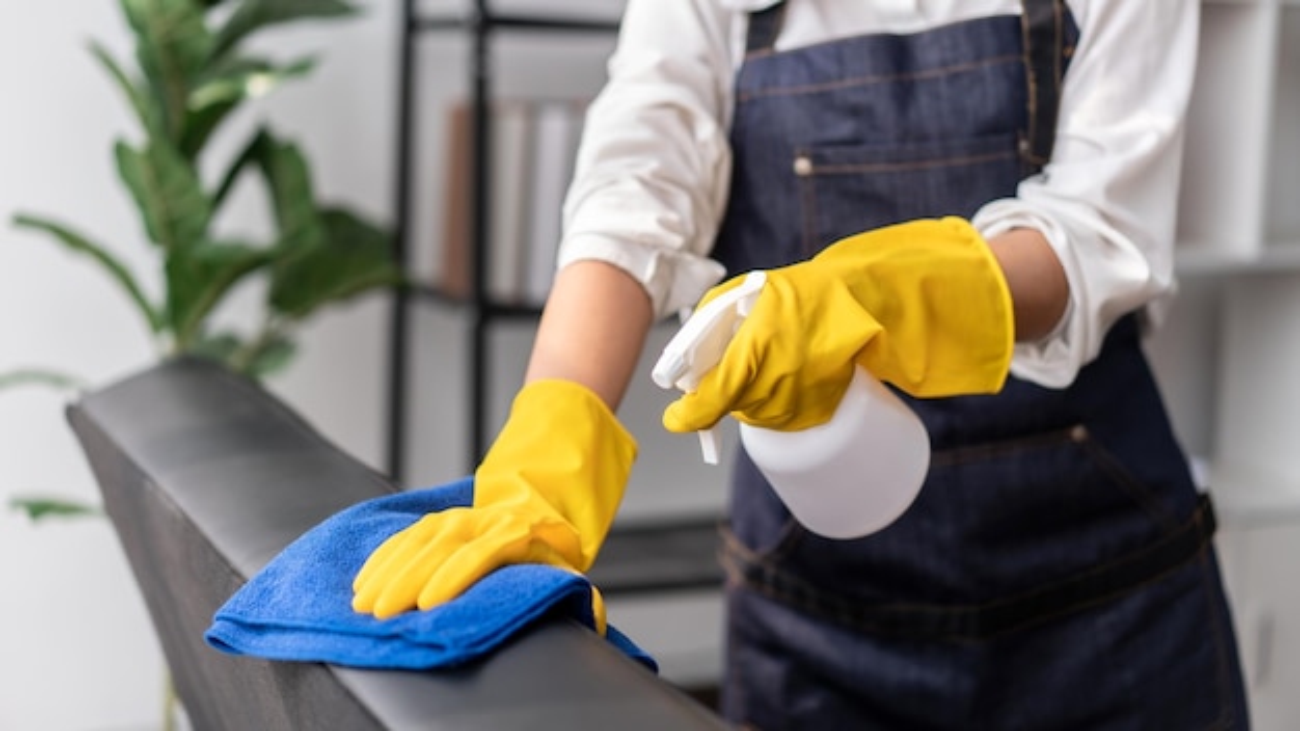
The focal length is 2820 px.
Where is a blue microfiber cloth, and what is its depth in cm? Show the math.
Position in the image: (399, 640)
Edges: (217, 615), (590, 599)
Apparent size = √((590 − 217)² + (615 − 599)²) = 373 px
True size ≈ 20.4 cm
Depth = focal length × true size / apparent size = 2820 × 20.4 / 373 = 154.2 cm
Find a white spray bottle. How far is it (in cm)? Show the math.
Position in the image: (821, 455)
Edges: (682, 329), (906, 507)
Apparent size = √((906 − 682)² + (507 − 329)²) = 286 px
True size ≈ 18.0 cm
Depth = focal length × true size / apparent size = 2820 × 18.0 / 286 = 177.5 cm
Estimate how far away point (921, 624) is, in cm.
226.0
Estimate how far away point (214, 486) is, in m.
1.814
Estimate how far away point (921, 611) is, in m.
2.262
